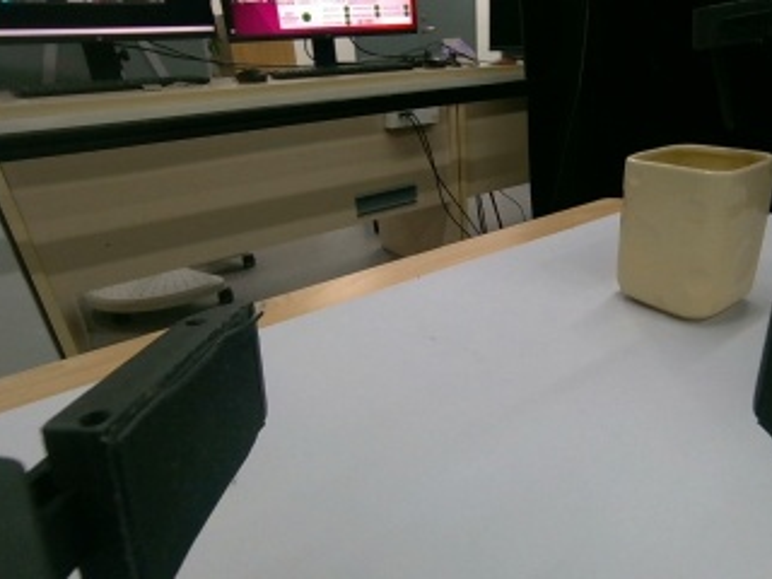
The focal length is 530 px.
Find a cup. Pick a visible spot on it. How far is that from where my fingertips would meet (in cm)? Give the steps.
Where the fingertips would meet: pixel (496, 324), depth ≈ 11.4 cm
Cup: pixel (698, 186), depth ≈ 33.3 cm
Forward = object depth - fingertip depth = 33.3 - 11.4 = 21.9 cm
Right of the fingertips ≈ 14.8 cm
Down from the fingertips ≈ -7.3 cm
Total distance = sqrt(forward^2 + right^2 + down^2) = sqrt(21.9^2 + 14.8^2 + (-7.3)^2) = 27.4 cm
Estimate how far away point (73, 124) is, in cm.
103.9
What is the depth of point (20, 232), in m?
1.096
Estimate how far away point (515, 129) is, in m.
1.758
